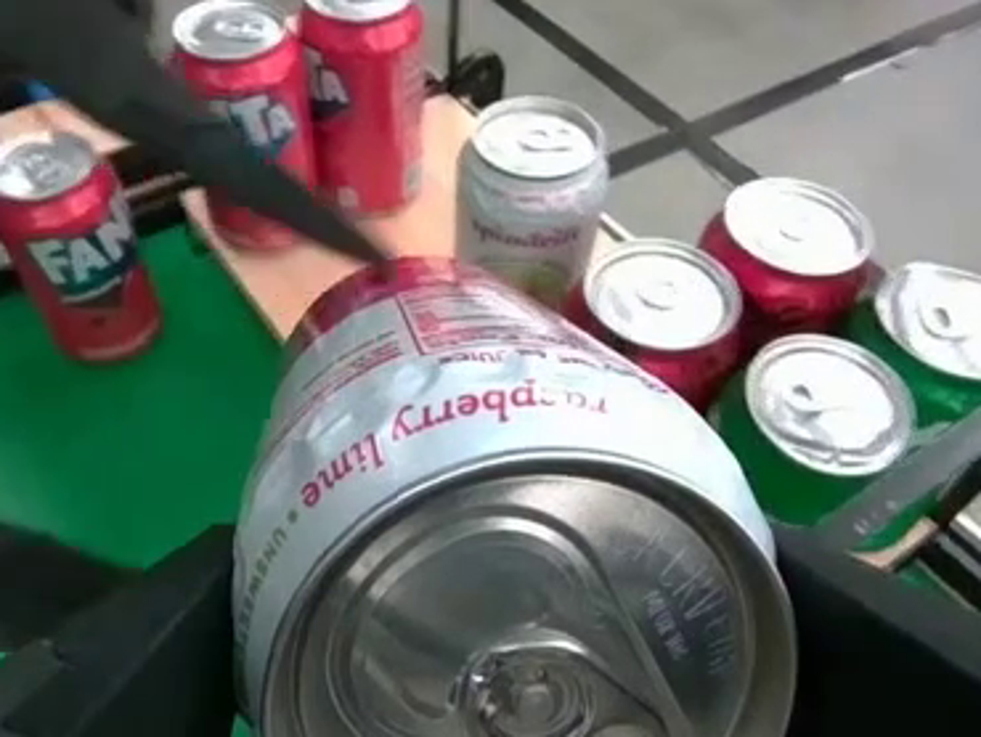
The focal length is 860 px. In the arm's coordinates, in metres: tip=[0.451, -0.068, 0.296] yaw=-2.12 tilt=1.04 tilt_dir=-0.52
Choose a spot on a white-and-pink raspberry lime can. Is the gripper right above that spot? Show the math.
White-and-pink raspberry lime can: pixel (494, 576)
Going straight down, the gripper lands at: (515, 567)
Error right in the picture ≈ -0.004 m
Error up in the picture ≈ -0.014 m
Picture right, in the arm's axes = (cos(yaw), sin(yaw)) = (cos(-2.12), sin(-2.12)) = (-0.522, -0.853)
Picture up, in the arm's axes = (-sin(yaw), cos(yaw)) = (0.853, -0.522)
Move = error right × picture right + error up × picture up = -0.004 × (-0.522, -0.853) + (-0.014) × (0.853, -0.522) = (-0.010, 0.011) m
Goal = tip + move = (0.451, -0.068) + (-0.010, 0.011) = (0.441, -0.057) m
Distance to move = √((-0.010)² + 0.011²) = 0.015 m
Lined up (within 0.02 m)? 0.015 < 0.02, so yes
